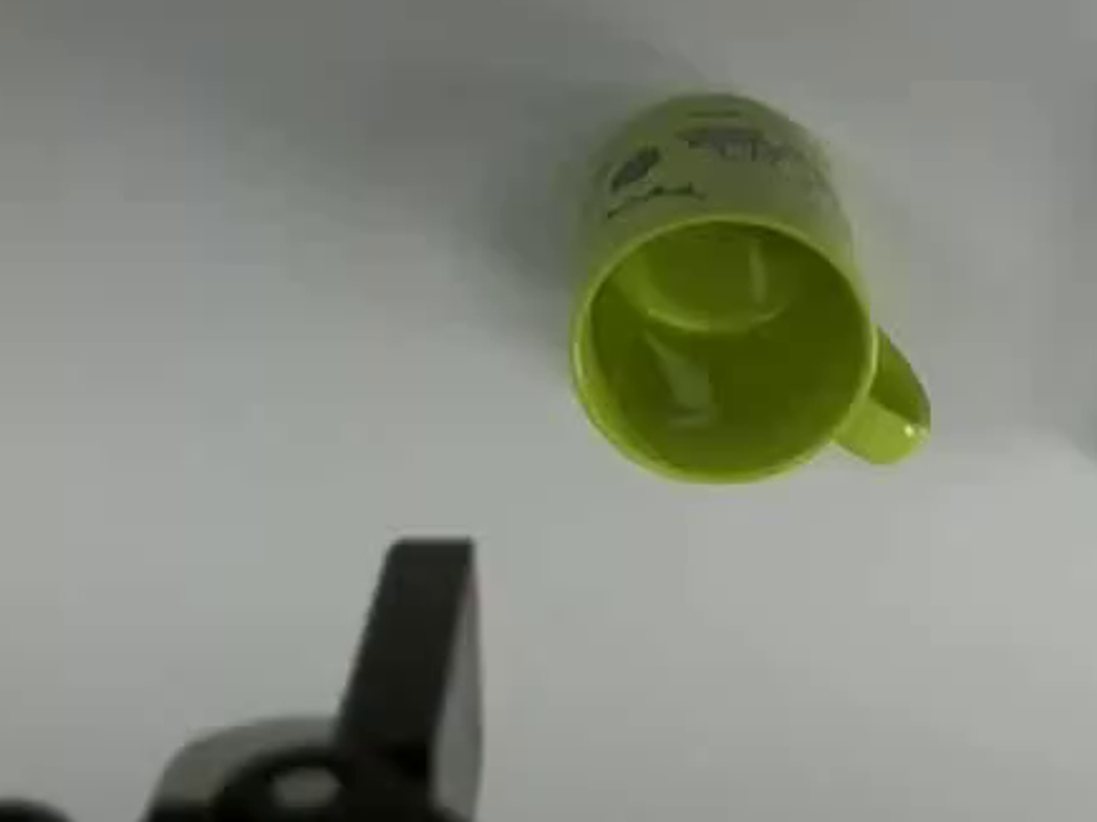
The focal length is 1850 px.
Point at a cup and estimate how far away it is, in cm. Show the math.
Position in the image: (735, 354)
Endpoints: (635, 120), (784, 471)
Span in the image = sqrt((784 - 635)^2 + (471 - 120)^2) = 381 px
Physical span ≈ 11.6 cm
Distance from the camera = focal length * physical span / span in the image = 1850 * 11.6 / 381 = 56.3 cm
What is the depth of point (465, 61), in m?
0.575
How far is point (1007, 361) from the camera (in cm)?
62.5
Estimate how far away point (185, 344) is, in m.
0.623
